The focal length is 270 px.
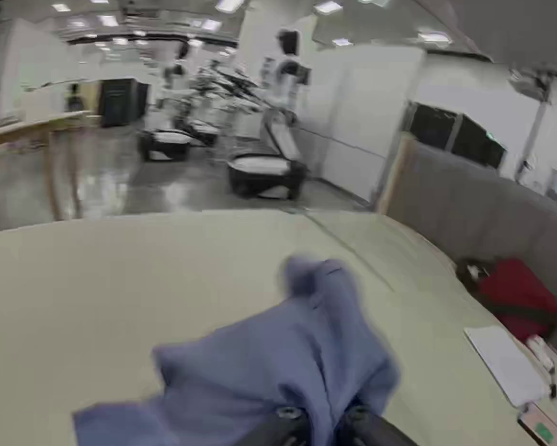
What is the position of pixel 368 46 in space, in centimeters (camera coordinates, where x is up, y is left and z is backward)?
(208.7, -90.7, -265.8)

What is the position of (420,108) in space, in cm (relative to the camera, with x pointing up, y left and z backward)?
(197.2, -218.4, -382.8)

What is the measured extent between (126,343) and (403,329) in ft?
1.61

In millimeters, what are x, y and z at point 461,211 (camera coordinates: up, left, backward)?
(65, -604, -775)

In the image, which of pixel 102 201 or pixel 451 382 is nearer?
pixel 451 382

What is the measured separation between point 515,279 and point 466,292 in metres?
0.14

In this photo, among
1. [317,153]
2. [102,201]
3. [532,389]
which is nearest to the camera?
[532,389]

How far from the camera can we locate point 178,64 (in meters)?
2.94

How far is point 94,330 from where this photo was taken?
0.36m

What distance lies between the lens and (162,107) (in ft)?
10.49

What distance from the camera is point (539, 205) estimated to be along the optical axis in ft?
1.72

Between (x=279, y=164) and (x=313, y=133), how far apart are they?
4.692ft

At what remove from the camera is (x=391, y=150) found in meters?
2.49

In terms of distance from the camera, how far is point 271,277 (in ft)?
1.88

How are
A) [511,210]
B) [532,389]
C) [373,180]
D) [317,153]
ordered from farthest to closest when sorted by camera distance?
[317,153] > [373,180] > [511,210] > [532,389]

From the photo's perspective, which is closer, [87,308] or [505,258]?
[87,308]

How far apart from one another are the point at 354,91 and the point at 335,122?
1.474ft

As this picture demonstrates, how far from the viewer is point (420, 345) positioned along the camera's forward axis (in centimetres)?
41.7

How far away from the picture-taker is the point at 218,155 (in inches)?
157.84

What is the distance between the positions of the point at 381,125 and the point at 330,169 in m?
0.91

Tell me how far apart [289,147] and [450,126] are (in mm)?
2616

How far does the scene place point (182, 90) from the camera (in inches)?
121.81

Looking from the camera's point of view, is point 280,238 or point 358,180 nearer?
point 280,238
